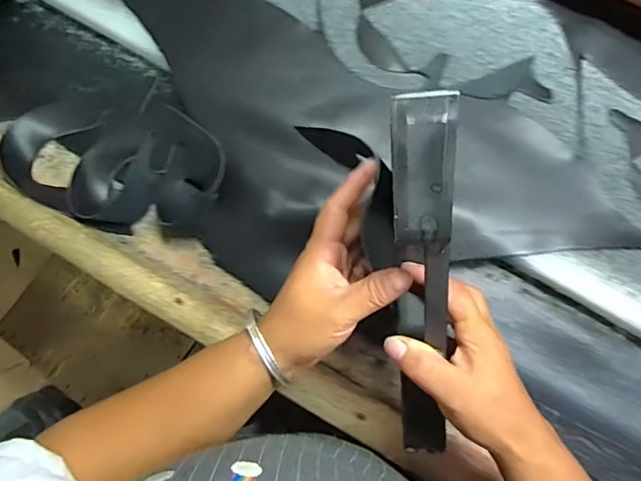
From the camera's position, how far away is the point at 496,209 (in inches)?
19.44

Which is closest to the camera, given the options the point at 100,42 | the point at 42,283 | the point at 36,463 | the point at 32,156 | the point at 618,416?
the point at 36,463

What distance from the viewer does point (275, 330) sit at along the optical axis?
13.79 inches

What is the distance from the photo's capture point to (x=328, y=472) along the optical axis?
0.979 feet

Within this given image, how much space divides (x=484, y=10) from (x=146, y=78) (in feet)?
1.277

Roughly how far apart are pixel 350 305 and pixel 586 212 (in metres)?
0.297

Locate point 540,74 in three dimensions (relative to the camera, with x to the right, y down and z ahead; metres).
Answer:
(0.232, -0.175, 0.523)

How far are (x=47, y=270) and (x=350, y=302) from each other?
1.336m

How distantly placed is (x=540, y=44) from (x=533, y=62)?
2.4 centimetres

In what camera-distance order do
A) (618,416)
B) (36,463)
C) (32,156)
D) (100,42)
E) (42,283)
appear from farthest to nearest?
1. (42,283)
2. (100,42)
3. (32,156)
4. (618,416)
5. (36,463)

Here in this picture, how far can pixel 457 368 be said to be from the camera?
13.11 inches

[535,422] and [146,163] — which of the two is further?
[146,163]

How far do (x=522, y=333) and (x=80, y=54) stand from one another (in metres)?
0.595

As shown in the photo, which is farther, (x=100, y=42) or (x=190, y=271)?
(x=100, y=42)

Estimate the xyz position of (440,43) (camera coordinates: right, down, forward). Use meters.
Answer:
(0.130, -0.213, 0.538)

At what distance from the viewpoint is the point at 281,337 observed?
13.78 inches

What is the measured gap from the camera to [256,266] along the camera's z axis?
0.515 m

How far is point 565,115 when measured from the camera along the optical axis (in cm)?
51.6

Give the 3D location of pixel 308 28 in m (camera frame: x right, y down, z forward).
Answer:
(-0.013, -0.234, 0.549)

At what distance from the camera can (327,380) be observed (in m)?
0.465

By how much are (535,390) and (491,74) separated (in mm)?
326

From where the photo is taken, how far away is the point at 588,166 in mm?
504
